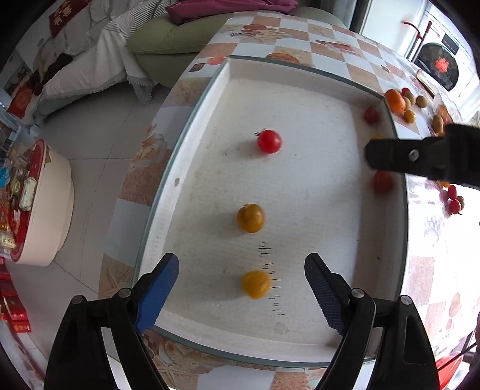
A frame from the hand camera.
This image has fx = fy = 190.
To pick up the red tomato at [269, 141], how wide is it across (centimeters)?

2.3 centimeters

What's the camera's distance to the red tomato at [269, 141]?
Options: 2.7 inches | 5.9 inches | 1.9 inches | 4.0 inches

5.9 inches

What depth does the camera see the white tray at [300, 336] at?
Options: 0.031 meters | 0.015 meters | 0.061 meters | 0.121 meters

0.121 meters

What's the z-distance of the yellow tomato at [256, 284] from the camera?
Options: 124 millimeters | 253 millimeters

124 millimeters

